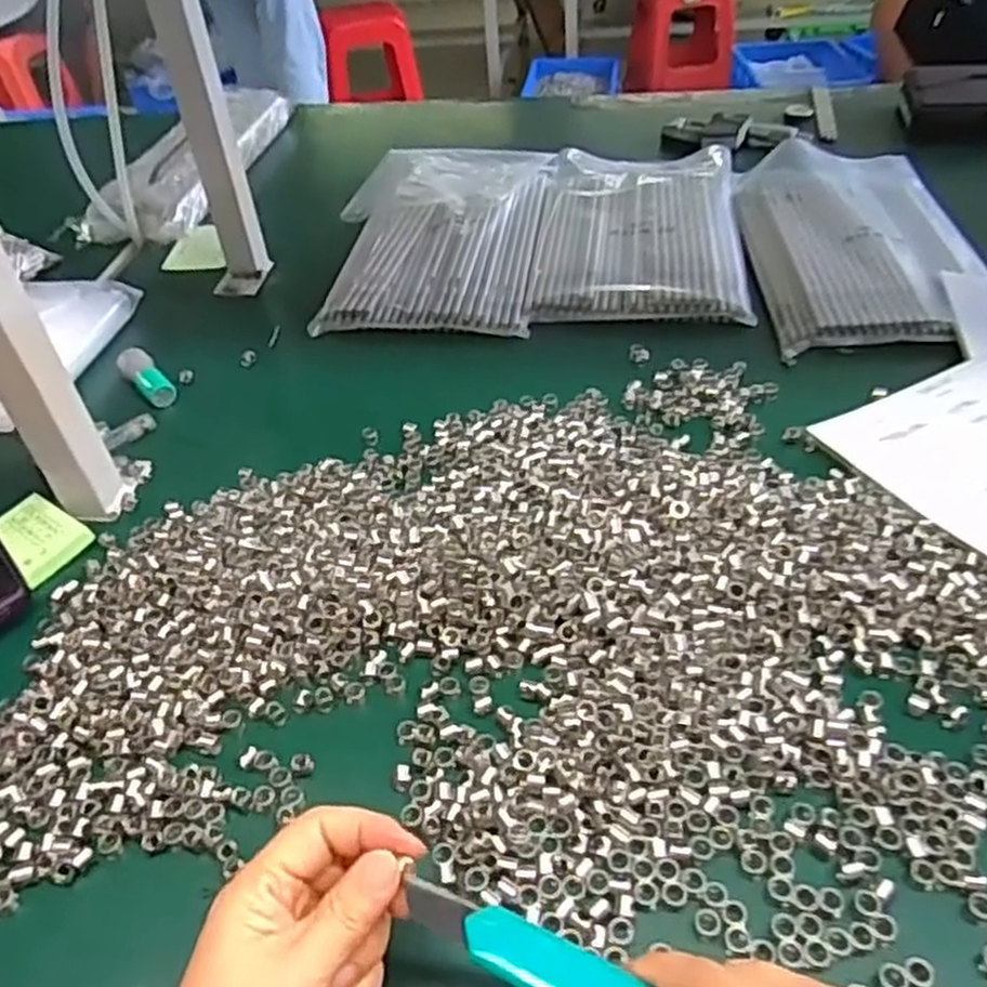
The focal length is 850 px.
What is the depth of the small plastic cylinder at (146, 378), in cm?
66.5
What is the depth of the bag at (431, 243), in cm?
81.7
